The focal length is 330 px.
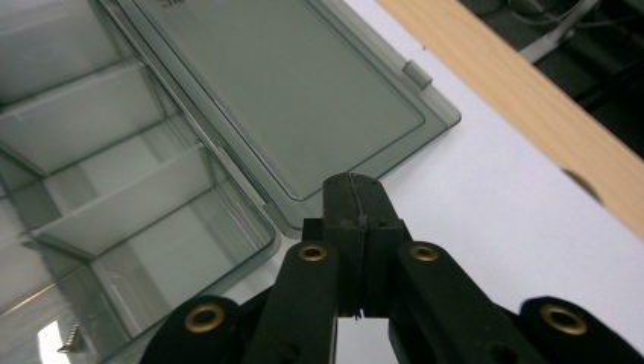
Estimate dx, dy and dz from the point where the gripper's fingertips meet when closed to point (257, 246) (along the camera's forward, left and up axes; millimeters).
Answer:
(45, 39, -24)

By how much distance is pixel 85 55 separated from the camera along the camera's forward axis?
17.3 centimetres

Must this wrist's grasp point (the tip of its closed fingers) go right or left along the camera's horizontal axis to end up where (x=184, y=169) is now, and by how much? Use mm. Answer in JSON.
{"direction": "left", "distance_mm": 65}

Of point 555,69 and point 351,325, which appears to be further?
point 555,69

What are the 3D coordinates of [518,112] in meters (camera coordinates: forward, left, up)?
(0.258, -0.155, 0.054)

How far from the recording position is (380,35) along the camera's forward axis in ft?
0.757

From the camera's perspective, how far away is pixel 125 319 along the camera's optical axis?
0.446 feet

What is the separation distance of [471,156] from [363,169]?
73 mm

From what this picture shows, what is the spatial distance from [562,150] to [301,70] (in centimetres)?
20.7

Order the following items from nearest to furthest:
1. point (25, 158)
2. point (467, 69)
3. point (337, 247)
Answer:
point (337, 247) → point (25, 158) → point (467, 69)

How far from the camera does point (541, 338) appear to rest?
0.175ft

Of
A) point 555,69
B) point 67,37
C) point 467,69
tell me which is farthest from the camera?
point 555,69

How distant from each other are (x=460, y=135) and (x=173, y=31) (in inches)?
7.50

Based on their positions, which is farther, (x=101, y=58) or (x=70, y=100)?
(x=101, y=58)

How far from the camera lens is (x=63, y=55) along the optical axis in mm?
166

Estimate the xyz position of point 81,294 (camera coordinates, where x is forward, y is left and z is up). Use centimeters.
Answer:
(13.7, 10.1, -4.8)

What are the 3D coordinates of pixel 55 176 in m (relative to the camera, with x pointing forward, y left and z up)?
(0.156, 0.126, 0.002)

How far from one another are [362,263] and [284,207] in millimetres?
93

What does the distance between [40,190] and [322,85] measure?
15.5 centimetres

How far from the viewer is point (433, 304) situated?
57mm

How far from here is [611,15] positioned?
126.3 centimetres

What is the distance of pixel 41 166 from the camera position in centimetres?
14.9

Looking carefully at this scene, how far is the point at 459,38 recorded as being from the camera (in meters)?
0.284

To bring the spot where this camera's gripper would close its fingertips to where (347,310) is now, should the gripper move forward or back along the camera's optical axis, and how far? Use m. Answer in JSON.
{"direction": "back", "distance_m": 0.033}

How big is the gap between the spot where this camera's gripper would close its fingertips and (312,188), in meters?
0.063

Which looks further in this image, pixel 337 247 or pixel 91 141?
pixel 91 141

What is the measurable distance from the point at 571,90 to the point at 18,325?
160.0 centimetres
